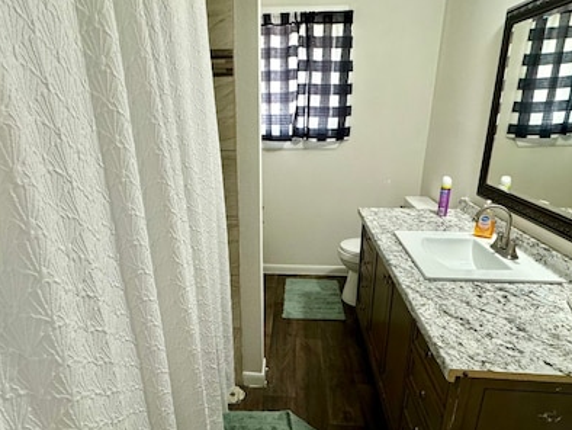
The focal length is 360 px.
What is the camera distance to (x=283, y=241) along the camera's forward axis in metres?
3.18

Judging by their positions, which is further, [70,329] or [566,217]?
[566,217]

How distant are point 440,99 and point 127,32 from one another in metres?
2.50

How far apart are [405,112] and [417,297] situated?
201cm

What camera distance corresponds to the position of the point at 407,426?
4.27 feet

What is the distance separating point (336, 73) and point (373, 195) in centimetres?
100

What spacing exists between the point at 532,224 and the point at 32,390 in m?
1.84

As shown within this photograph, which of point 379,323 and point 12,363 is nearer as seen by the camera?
point 12,363

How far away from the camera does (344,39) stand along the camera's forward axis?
107 inches

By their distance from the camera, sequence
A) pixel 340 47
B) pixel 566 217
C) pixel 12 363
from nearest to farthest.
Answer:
1. pixel 12 363
2. pixel 566 217
3. pixel 340 47

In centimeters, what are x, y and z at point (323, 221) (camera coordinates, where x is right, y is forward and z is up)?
(30, 312, -6)

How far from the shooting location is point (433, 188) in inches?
108

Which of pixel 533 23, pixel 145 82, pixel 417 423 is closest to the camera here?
pixel 145 82

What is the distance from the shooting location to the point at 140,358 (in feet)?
2.27

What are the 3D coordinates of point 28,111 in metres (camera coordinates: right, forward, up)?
(-0.32, 0.43, 0.13)

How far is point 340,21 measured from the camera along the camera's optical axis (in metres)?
2.68

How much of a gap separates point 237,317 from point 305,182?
59.8 inches

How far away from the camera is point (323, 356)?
219 centimetres

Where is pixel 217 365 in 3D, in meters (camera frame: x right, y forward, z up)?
(-0.24, 1.18, -0.51)

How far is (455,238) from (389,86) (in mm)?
1494

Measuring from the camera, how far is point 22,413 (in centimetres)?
43

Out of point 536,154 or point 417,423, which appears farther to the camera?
point 536,154

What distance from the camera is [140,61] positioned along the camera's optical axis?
2.29 feet
